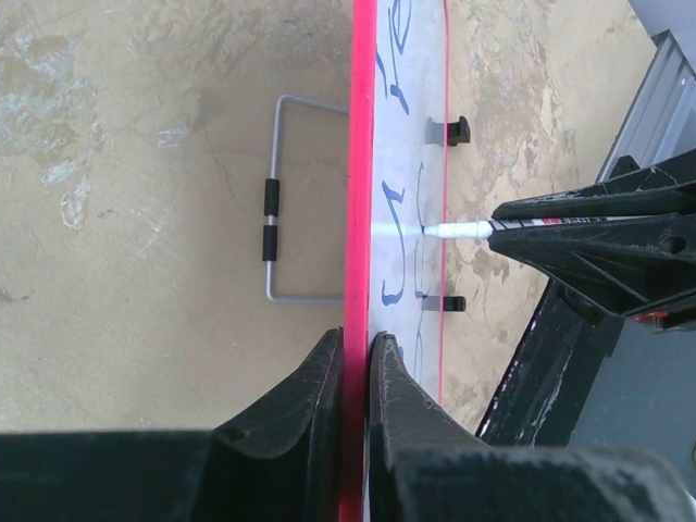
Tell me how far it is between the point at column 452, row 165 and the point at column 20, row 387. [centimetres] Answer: Somewhere around 35.9 centimetres.
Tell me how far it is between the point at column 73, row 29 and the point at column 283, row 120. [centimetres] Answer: Somewhere around 13.8 centimetres.
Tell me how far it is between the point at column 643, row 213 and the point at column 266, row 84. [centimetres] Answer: Somewhere around 26.8 centimetres.
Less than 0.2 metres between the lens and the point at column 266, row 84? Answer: no
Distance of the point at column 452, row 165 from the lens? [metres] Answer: Its depth is about 0.426 metres.
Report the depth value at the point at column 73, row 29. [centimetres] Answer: The depth is 30.1 centimetres.
